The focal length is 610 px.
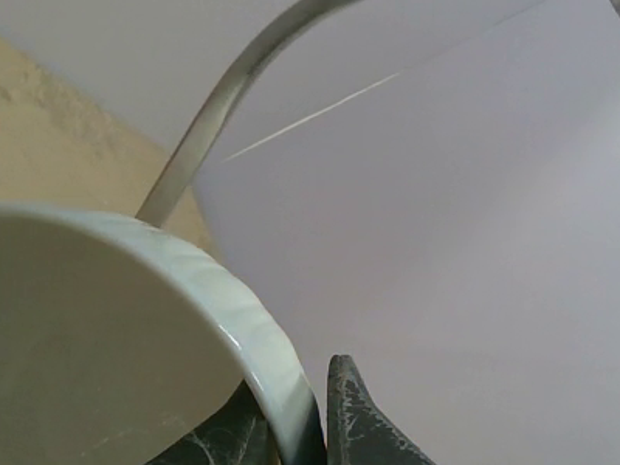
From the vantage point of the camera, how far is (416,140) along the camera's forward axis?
0.905 metres

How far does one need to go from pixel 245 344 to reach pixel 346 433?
2.4 centimetres

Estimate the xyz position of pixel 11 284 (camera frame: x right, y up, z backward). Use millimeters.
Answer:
(-66, -12, -136)

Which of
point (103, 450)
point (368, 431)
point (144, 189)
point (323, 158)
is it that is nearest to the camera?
point (368, 431)

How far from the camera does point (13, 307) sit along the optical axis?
141 millimetres

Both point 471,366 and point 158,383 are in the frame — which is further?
point 471,366

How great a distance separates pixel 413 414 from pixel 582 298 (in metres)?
0.281

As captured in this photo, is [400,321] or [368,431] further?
[400,321]

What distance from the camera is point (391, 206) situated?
2.921 feet

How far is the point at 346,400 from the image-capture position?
4.15 inches

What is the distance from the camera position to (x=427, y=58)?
3.019 feet

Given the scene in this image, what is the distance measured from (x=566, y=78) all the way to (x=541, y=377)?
0.433 m

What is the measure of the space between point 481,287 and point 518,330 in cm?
7.8

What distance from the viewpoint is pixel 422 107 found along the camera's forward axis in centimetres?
91.5

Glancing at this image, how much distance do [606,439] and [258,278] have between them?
53.0cm

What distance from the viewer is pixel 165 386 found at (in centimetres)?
14.3

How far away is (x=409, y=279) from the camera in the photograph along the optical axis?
2.817ft

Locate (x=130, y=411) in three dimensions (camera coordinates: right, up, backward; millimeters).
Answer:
(-45, -45, -150)

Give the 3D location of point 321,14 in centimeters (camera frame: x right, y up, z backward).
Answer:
(0.4, 6.6, -18.8)

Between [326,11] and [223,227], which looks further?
[223,227]

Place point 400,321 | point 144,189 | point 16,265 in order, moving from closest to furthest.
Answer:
point 16,265 → point 144,189 → point 400,321

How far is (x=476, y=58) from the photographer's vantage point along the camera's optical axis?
912 mm

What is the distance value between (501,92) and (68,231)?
86.4 cm
